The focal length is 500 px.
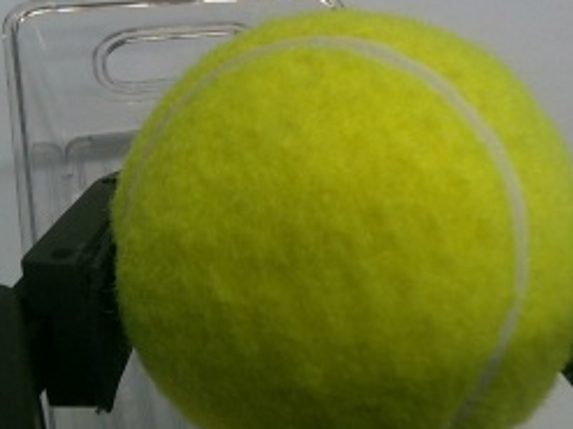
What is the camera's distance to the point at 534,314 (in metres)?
0.063

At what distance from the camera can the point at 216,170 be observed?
61 mm

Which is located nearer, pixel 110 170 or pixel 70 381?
pixel 70 381

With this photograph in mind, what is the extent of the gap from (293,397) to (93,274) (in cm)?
3.4

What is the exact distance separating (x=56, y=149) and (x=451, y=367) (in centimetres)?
18.4

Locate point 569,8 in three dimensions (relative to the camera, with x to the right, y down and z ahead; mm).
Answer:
(168, -123, 297)

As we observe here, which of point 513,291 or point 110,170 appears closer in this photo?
point 513,291

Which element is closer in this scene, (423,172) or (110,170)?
(423,172)

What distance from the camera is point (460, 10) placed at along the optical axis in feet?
0.909

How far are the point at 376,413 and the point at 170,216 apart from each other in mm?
35

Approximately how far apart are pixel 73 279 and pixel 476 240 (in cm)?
5.4

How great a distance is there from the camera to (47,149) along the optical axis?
198 millimetres

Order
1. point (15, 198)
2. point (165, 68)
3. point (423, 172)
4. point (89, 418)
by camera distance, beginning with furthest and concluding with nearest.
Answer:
point (165, 68)
point (15, 198)
point (89, 418)
point (423, 172)

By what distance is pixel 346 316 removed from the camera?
0.059m

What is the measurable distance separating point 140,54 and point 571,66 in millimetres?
233

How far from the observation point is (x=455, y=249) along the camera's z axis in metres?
0.059

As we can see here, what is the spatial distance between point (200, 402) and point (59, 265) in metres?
0.027

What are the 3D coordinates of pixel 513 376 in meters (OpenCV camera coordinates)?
(0.028, 0.020, 0.064)

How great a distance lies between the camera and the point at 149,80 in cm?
21.9

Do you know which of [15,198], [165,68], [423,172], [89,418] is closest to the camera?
[423,172]

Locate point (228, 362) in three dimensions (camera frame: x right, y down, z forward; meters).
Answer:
(-0.007, 0.019, 0.063)

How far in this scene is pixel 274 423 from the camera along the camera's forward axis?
0.064 m

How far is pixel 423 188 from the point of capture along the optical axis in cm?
5.8
